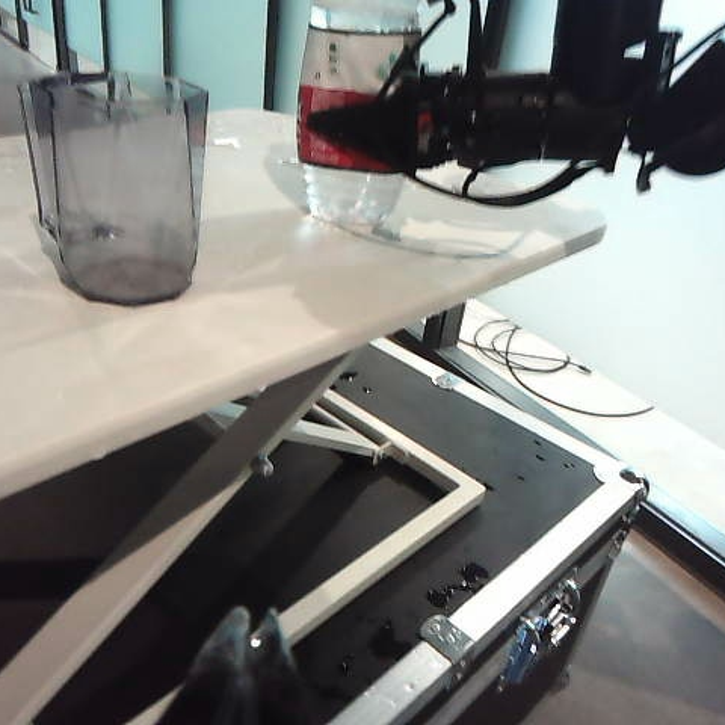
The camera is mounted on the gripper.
Compared with the fingertips, the bottle sits off to the side by 2.8 cm right.
Along the gripper's pointing direction, the bottle lies ahead of the fingertips by 40.8 cm.
